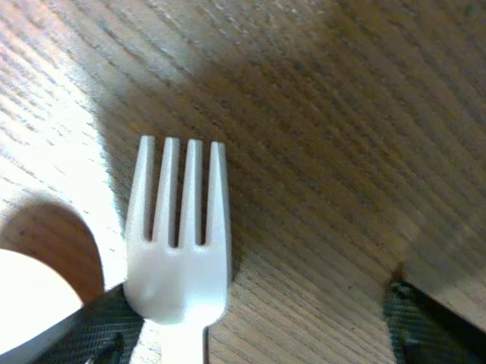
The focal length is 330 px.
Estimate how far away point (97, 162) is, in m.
0.078
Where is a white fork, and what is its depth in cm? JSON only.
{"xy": [175, 284], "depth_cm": 7.8}
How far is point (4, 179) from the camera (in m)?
0.080
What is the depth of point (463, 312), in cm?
9.8
